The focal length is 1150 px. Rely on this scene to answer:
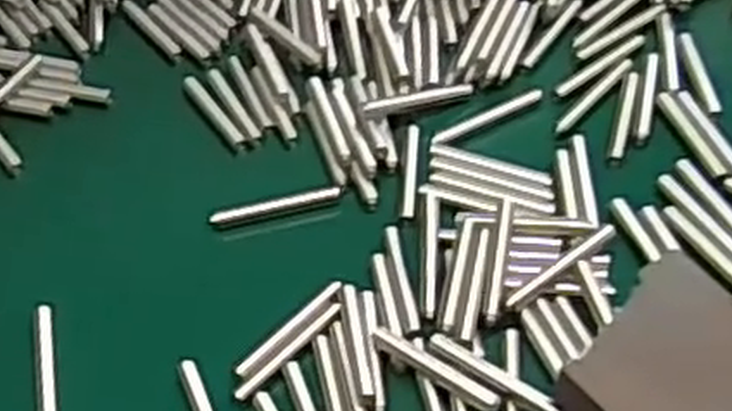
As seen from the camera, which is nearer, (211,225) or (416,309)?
(416,309)

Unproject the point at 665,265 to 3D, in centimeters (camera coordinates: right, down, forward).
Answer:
(10.9, 2.2, 41.6)

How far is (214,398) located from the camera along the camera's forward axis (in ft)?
1.461

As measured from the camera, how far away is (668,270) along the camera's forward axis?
1.362 ft

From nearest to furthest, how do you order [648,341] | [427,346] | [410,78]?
[648,341]
[427,346]
[410,78]

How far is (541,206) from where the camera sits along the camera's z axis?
0.496m

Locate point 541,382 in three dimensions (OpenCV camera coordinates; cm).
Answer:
(6.7, 6.7, 43.4)

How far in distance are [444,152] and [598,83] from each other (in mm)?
84

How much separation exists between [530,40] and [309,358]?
21.3cm

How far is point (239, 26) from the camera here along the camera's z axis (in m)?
0.603

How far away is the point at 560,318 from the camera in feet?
1.486

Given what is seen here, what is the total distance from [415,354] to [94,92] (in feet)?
0.795

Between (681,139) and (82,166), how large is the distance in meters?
0.281

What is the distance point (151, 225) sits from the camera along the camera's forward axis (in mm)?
518

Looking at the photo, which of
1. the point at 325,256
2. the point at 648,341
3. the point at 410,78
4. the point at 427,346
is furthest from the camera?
the point at 410,78

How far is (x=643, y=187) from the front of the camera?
0.499m

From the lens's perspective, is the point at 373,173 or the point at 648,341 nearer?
the point at 648,341

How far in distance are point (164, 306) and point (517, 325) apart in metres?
0.148

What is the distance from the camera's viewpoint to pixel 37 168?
1.823 ft

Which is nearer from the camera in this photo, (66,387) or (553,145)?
(66,387)

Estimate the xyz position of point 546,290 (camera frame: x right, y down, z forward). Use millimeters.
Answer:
(72, 34, 459)

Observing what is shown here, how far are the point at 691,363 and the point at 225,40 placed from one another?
31.0 centimetres

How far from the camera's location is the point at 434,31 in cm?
58.3
